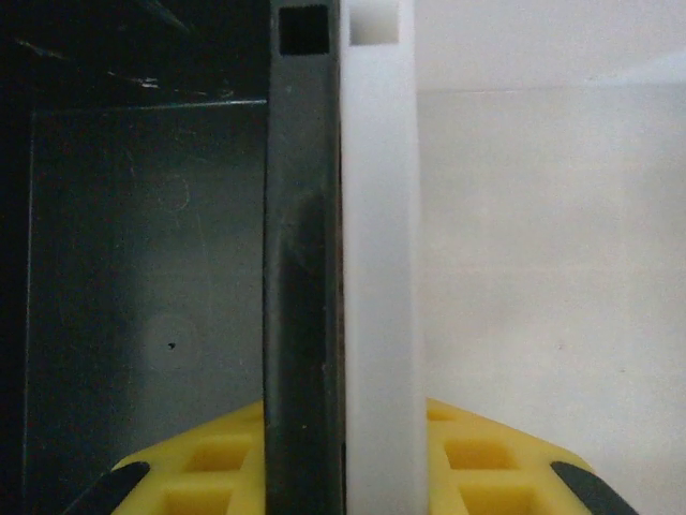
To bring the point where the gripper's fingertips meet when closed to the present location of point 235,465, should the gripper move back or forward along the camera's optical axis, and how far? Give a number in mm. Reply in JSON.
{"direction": "back", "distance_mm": 23}

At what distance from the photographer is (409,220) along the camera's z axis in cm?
5.7

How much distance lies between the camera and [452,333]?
0.13 m

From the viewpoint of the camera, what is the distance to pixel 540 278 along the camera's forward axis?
0.13 m

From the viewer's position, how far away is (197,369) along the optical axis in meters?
0.13

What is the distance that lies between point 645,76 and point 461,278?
0.282ft

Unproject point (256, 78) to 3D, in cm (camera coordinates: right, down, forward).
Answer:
(-2.7, -5.5, 12.9)

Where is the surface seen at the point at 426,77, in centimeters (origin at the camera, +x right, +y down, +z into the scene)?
(2.6, -5.8, 13.5)

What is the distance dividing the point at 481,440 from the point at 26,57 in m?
0.16

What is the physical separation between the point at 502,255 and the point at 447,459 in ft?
0.26

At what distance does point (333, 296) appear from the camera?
0.06m

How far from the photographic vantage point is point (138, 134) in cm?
14.0

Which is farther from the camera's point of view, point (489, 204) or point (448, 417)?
point (489, 204)

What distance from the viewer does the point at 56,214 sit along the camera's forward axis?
0.461ft

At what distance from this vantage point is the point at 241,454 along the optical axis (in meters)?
0.07

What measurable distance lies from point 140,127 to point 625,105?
157 millimetres

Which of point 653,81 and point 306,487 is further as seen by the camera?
point 653,81

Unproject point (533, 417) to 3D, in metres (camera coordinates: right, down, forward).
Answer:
(0.057, 0.049, 0.126)

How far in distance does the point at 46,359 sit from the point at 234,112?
0.338ft

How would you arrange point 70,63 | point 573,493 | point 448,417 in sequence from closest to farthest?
point 573,493, point 448,417, point 70,63

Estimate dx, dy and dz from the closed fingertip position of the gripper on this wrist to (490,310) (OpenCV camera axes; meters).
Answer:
(0.044, -0.019, 0.036)

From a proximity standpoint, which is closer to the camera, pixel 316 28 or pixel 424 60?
pixel 316 28

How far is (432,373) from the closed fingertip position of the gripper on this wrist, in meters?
0.04

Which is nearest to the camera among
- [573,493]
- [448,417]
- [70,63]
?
[573,493]

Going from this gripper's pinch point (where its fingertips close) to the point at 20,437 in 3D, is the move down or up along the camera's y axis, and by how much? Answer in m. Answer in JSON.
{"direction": "down", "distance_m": 0.023}

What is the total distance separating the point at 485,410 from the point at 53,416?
13.9cm

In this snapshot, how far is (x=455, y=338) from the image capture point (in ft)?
0.42
